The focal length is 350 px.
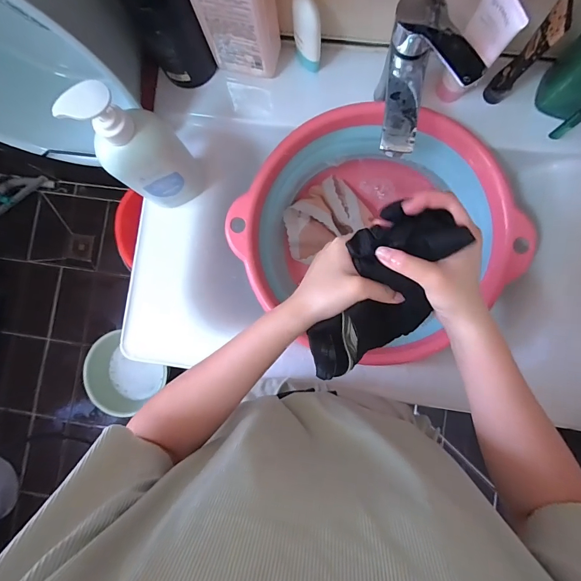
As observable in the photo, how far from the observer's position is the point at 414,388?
492 millimetres

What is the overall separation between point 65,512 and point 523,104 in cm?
67.8

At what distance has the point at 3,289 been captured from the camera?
149.6cm

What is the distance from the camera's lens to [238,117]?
0.565 metres

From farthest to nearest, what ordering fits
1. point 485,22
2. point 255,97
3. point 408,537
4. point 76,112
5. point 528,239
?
point 255,97, point 528,239, point 485,22, point 76,112, point 408,537

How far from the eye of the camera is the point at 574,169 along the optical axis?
516mm

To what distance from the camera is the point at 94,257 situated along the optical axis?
1524 millimetres

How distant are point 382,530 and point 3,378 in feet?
6.279

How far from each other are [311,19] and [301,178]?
195mm

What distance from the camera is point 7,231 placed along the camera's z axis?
1.488 m

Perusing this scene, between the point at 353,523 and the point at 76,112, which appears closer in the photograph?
the point at 353,523

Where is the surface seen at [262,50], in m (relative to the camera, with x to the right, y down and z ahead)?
(-0.036, -0.313, 0.457)

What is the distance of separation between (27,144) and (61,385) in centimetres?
122.9

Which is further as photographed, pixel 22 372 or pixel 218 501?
pixel 22 372

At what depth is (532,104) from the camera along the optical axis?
48.9 centimetres

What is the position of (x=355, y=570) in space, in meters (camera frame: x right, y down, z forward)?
(0.037, 0.157, 0.197)

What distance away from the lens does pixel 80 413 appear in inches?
61.07

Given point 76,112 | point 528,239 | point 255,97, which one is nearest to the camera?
point 76,112

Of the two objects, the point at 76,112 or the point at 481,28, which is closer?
the point at 76,112

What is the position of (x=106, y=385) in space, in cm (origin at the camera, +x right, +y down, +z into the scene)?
(-72.7, 37.8, 138.5)

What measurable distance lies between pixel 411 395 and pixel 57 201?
1.691 m

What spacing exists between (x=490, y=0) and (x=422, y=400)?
474 millimetres

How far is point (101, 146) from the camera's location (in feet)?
1.254
